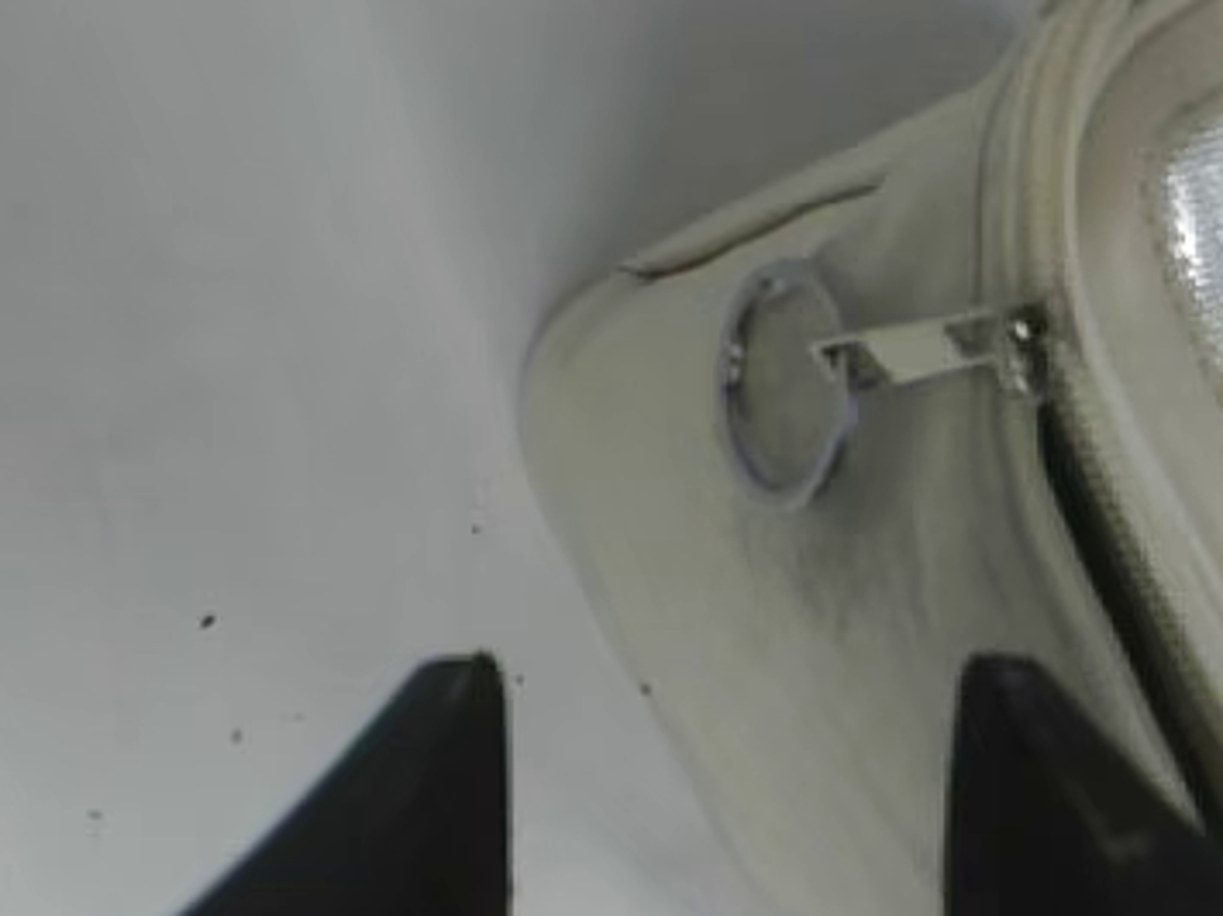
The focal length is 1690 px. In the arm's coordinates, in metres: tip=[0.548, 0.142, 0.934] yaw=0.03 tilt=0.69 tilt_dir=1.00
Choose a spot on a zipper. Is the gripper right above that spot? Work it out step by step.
Zipper: at (1011, 342)
Spot straight below the gripper: (268, 705)
Offset right in the picture ≈ 0.043 m
Offset up in the picture ≈ 0.041 m
Picture right, in the arm's axes = (cos(yaw), sin(yaw)) = (cos(0.03), sin(0.03)) = (1.000, 0.030)
Picture up, in the arm's axes = (-sin(yaw), cos(yaw)) = (-0.030, 1.000)
Move = offset right * picture right + offset up * picture up = 0.043 * (1.000, 0.030) + 0.041 * (-0.030, 1.000) = (0.042, 0.042) m
Target = tip + move = (0.548, 0.142) + (0.042, 0.042) = (0.590, 0.184) m
Distance to move = sqrt(0.042^2 + 0.042^2) = 0.059 m
Lined up (within 0.02 m)? 0.059 >= 0.02, so no
